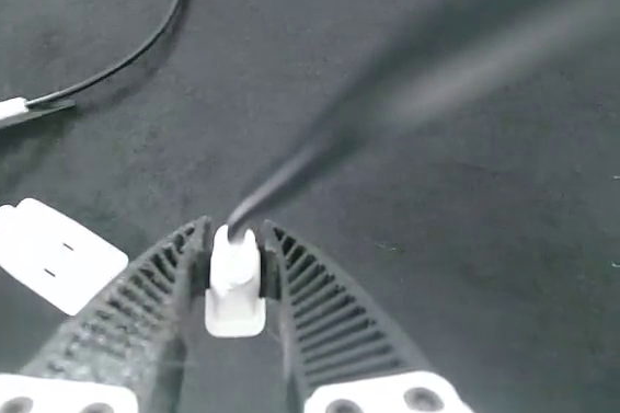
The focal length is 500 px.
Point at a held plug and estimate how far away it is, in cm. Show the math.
Position in the image: (234, 283)
Opposite edges: (209, 280), (260, 280)
Size in the image = 260 - 209 = 51 px
Real size: about 1.2 cm
Depth = focal length * real size / size in the image = 500 * 1.2 / 51 = 11.8 cm
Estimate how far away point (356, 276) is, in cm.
20.8
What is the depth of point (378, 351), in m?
0.087
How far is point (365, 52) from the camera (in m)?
0.234
